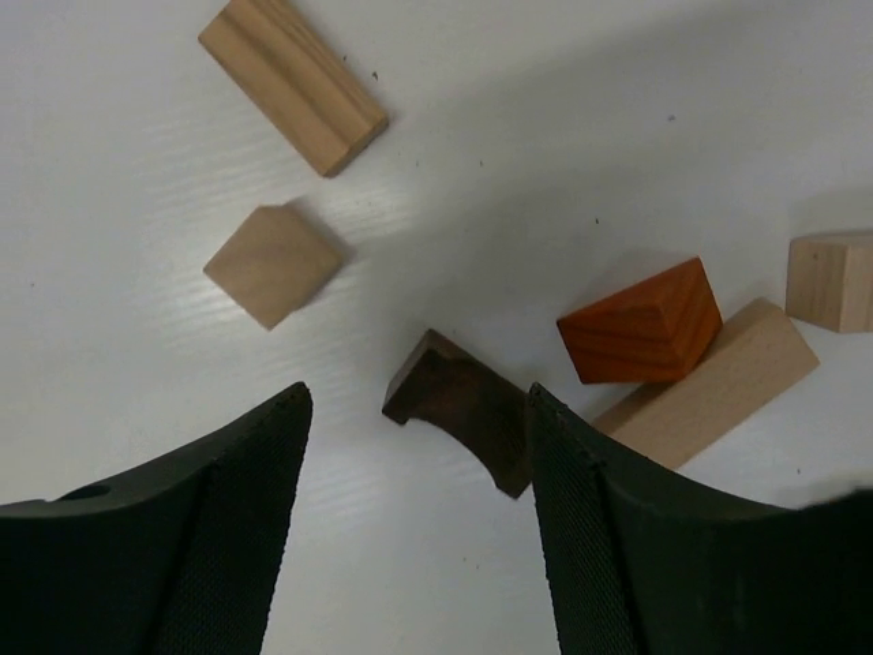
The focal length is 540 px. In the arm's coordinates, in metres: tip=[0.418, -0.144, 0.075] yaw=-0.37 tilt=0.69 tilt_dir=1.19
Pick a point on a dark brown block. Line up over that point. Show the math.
Dark brown block: pixel (444, 388)
Where the gripper would land: (418, 360)
Gap right in the picture ≈ 0.009 m
Gap up in the picture ≈ -0.012 m
Picture right, in the arm's axes = (cos(yaw), sin(yaw)) = (cos(-0.37), sin(-0.37)) = (0.932, -0.362)
Picture up, in the arm's axes = (-sin(yaw), cos(yaw)) = (0.362, 0.932)
Move = gap right × picture right + gap up × picture up = 0.009 × (0.932, -0.362) + (-0.012) × (0.362, 0.932) = (0.004, -0.014) m
Target = tip + move = (0.418, -0.144) + (0.004, -0.014) = (0.422, -0.158) m
Distance to move = √(0.004² + (-0.014)²) = 0.015 m
Already lined up (within 0.02 m)? 0.015 < 0.02, so yes
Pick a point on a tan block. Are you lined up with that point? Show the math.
Tan block: pixel (274, 265)
Where the gripper would land: (418, 360)
Gap right in the picture ≈ -0.046 m
Gap up in the picture ≈ 0.033 m
Picture right, in the arm's axes = (cos(yaw), sin(yaw)) = (cos(-0.37), sin(-0.37)) = (0.932, -0.362)
Picture up, in the arm's axes = (-sin(yaw), cos(yaw)) = (0.362, 0.932)
Move = gap right × picture right + gap up × picture up = -0.046 × (0.932, -0.362) + 0.033 × (0.362, 0.932) = (-0.031, 0.047) m
Target = tip + move = (0.418, -0.144) + (-0.031, 0.047) = (0.387, -0.097) m
Distance to move = √((-0.031)² + 0.047²) = 0.056 m
Lined up (within 0.02 m)? 0.056 ≥ 0.02, so no
